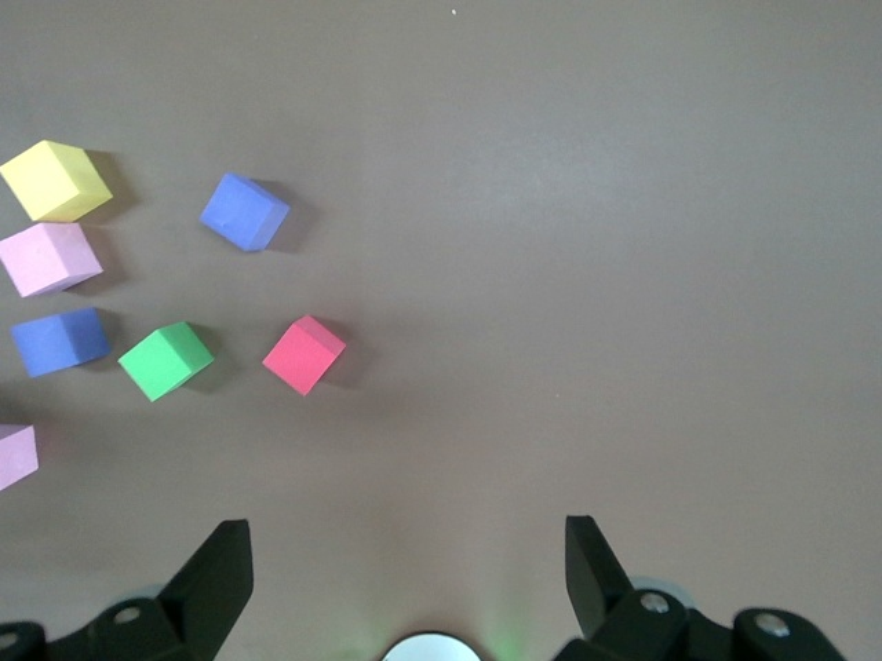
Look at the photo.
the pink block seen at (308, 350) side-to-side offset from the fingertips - left: 13 centimeters
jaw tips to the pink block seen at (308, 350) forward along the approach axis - 43 centimeters
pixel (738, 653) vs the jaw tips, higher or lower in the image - lower
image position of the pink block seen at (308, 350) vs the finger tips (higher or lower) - higher
